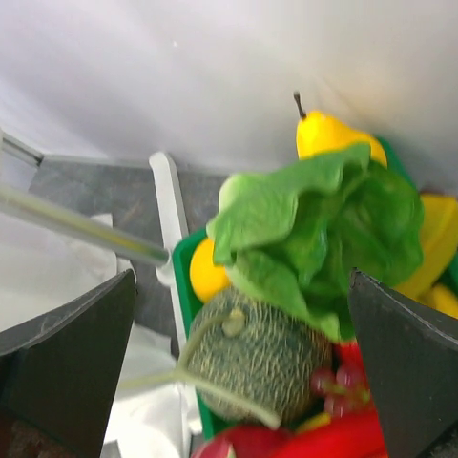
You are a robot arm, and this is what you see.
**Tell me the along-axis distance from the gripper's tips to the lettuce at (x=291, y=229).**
Around 0.042 metres forward.

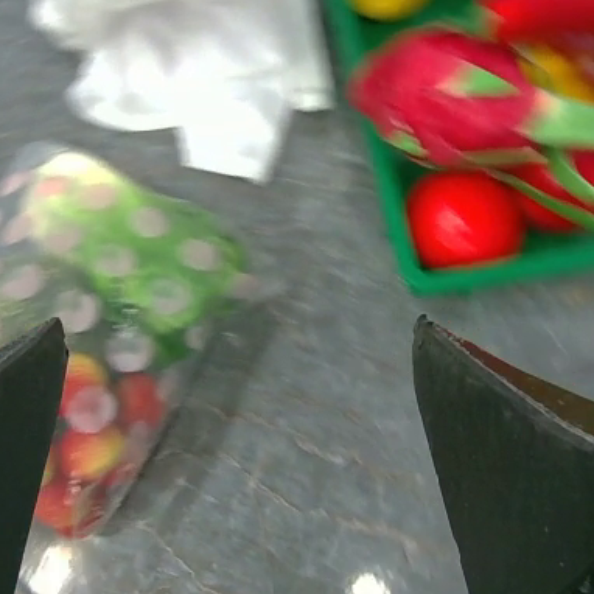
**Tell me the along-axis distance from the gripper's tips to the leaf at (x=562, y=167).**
Around 0.205 metres forward.

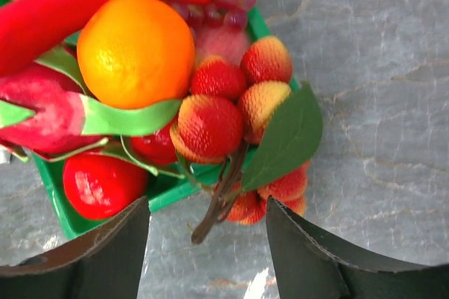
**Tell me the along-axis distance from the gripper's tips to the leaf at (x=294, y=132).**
Around 0.043 metres forward.

